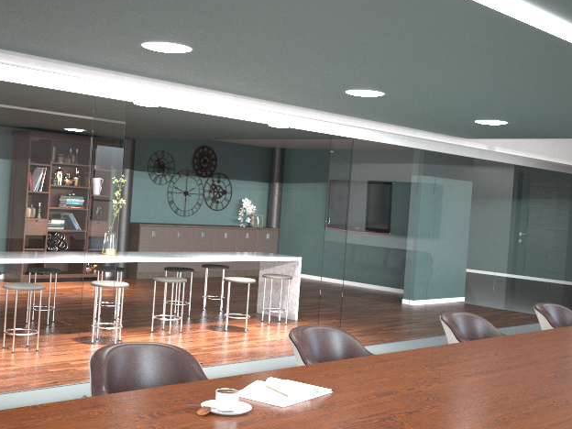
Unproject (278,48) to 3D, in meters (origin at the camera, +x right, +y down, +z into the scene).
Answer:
(-0.04, -0.79, 3.84)

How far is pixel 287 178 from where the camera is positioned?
14.4 meters

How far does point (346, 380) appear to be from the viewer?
2.83 metres

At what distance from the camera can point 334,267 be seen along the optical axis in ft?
22.3

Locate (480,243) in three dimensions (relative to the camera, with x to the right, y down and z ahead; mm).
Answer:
(2023, 299, 8459)

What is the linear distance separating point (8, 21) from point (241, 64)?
1.26 metres

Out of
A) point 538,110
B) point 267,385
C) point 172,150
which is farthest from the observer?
point 172,150

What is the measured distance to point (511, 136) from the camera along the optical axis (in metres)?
7.33

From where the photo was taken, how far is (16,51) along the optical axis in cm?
447

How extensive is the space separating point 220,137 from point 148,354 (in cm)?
731

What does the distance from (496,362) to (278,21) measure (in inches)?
65.4

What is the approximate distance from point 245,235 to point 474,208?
19.1ft

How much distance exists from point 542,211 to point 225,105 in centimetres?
505

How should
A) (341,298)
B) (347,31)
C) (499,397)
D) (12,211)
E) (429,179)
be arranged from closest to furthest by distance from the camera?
(499,397) < (347,31) < (12,211) < (341,298) < (429,179)

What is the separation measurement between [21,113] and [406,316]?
422 cm

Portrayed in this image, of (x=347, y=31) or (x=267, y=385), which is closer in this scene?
(x=267, y=385)

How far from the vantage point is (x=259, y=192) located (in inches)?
563

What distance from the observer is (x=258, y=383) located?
2561 millimetres

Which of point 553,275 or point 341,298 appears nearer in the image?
point 341,298

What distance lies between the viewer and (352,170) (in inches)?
270

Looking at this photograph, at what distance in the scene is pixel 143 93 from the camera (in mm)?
5245

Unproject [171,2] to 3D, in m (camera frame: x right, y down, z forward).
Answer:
(-0.43, -0.80, 3.06)

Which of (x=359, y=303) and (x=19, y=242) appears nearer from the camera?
(x=19, y=242)
